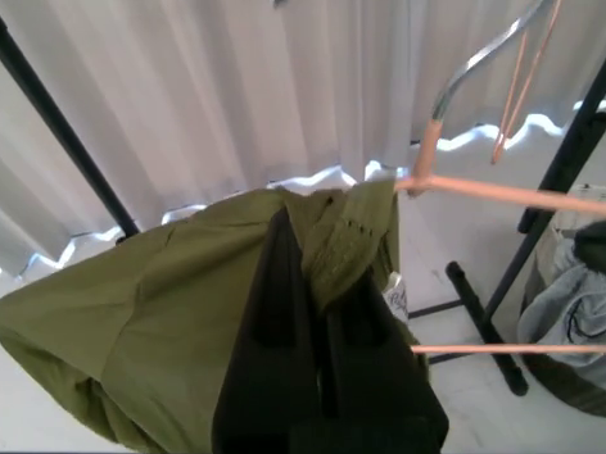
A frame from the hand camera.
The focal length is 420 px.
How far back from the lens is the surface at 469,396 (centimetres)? Approx. 112.5 centimetres.
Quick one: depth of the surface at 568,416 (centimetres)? Approx. 108.1 centimetres.
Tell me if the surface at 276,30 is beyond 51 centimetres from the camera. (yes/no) Yes.
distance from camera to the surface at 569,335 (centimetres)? Approx. 81.3 centimetres.
